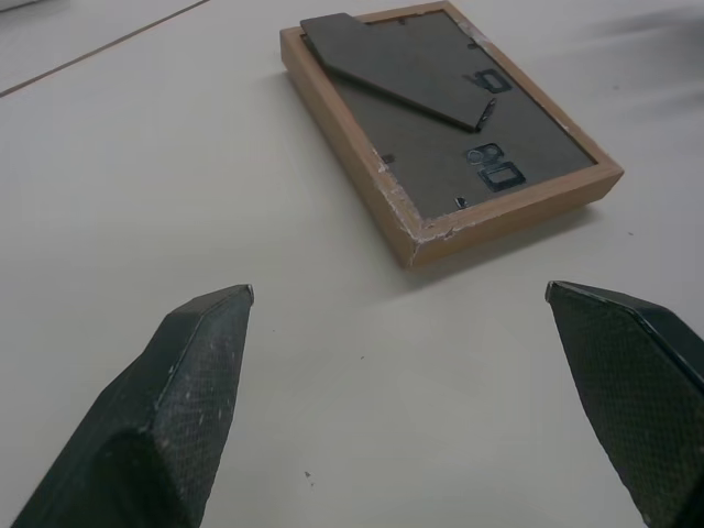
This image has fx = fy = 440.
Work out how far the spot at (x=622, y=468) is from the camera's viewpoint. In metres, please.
approx. 0.075 metres
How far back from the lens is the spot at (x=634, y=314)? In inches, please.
approx. 2.9 inches
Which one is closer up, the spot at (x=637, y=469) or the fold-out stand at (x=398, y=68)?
the spot at (x=637, y=469)
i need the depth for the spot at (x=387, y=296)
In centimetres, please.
approx. 18.3 centimetres
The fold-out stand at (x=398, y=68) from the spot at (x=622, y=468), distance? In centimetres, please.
approx. 21.0 centimetres
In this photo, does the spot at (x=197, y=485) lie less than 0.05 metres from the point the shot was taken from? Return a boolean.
false
